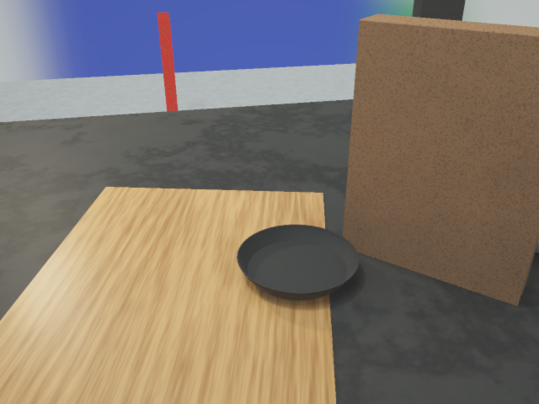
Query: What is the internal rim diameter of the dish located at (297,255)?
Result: 9.9 centimeters
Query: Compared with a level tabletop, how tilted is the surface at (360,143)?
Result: 90 deg
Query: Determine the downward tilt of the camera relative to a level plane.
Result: 28 deg
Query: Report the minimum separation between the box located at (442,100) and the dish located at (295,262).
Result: 0.7 centimeters
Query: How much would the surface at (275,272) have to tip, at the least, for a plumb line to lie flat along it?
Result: 90 deg
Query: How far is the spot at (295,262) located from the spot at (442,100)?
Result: 17.6 centimeters
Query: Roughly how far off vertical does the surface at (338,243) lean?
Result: 34 deg
